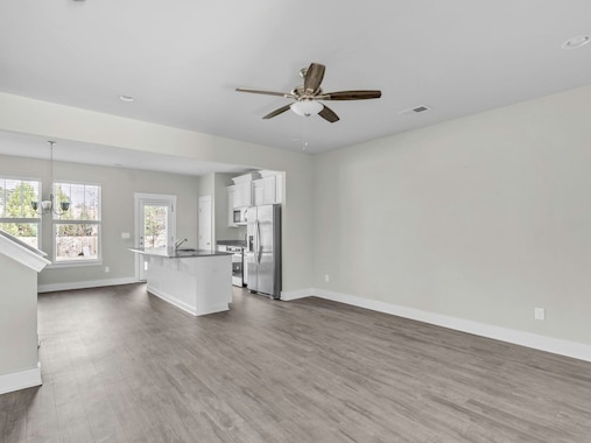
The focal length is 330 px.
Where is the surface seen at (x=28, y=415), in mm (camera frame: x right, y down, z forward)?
(-1907, 1387, 2345)

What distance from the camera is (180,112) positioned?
4108mm

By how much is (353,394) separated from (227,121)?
3547mm

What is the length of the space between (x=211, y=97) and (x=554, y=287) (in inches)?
168

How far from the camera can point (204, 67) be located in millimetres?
2993

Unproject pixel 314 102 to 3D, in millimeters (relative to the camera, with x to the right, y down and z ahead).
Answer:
(155, -1006, 2815)

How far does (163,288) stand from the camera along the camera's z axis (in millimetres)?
6128

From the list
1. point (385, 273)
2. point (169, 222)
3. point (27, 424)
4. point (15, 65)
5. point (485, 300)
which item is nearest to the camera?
point (27, 424)

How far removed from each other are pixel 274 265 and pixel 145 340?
271cm

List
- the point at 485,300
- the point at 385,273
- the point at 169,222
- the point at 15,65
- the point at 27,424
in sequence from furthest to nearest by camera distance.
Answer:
the point at 169,222
the point at 385,273
the point at 485,300
the point at 15,65
the point at 27,424

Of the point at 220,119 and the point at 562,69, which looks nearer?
the point at 562,69

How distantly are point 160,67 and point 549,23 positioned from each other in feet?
10.1

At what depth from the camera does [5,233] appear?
318 cm

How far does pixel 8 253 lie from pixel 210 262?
2721 millimetres

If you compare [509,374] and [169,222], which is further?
[169,222]

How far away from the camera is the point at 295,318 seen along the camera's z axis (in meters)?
4.86

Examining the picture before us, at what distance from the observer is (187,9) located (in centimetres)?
222

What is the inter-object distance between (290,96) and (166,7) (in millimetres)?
1058

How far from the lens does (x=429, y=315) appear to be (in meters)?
4.69

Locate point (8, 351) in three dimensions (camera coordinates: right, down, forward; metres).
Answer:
(-2.35, 1.07, 2.69)

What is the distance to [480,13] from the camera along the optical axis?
2.28m

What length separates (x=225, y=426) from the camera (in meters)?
2.23

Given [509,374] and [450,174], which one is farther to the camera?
[450,174]
